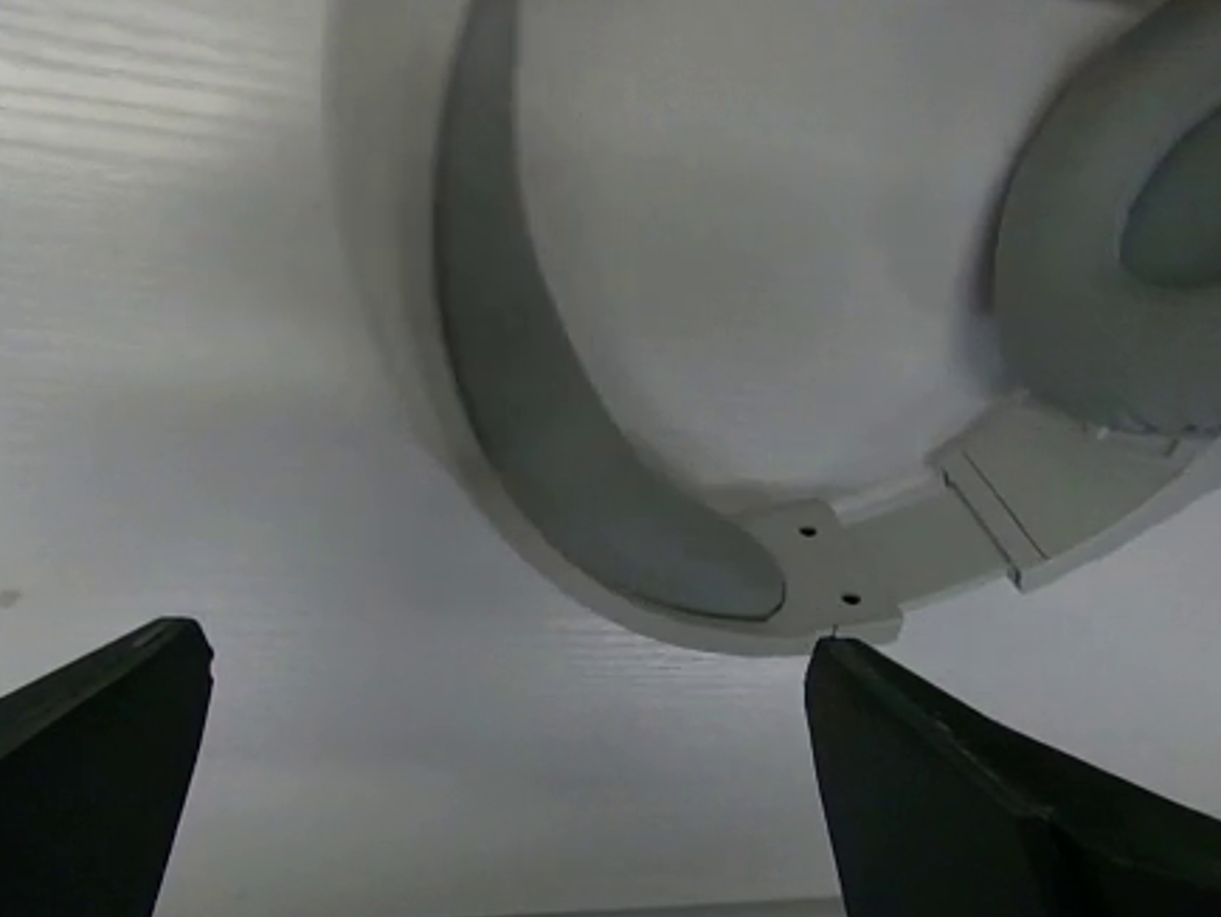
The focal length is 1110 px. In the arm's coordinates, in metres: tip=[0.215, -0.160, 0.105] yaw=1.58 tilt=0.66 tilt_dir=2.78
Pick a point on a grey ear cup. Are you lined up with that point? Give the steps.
Grey ear cup: pixel (1216, 263)
Spot straight below the gripper: (399, 490)
Error right in the picture ≈ 0.144 m
Error up in the picture ≈ 0.050 m
Picture right, in the arm's axes = (cos(yaw), sin(yaw)) = (cos(1.58), sin(1.58)) = (-0.009, 1.000)
Picture up, in the arm's axes = (-sin(yaw), cos(yaw)) = (-1.000, -0.009)
Move = error right * picture right + error up * picture up = 0.144 * (-0.009, 1.000) + 0.050 * (-1.000, -0.009) = (-0.051, 0.144) m
New position = tip + move = (0.215, -0.160) + (-0.051, 0.144) = (0.164, -0.016) m
Length of the move = sqrt((-0.051)^2 + 0.144^2) = 0.153 m
Lined up (within 0.02 m)? 0.153 >= 0.02, so no
